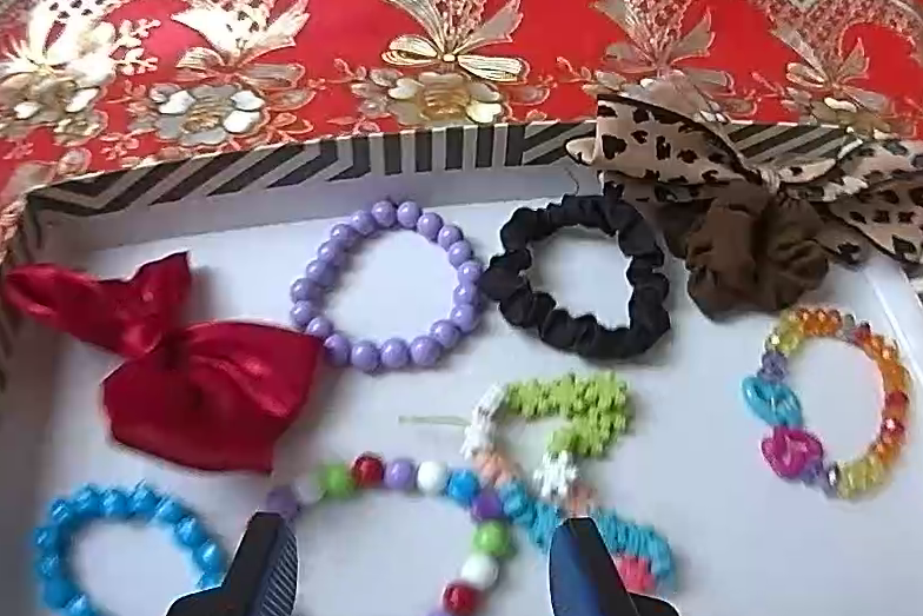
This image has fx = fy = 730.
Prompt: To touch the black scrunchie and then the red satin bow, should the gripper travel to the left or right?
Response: left

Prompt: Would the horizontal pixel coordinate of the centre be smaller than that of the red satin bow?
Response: no

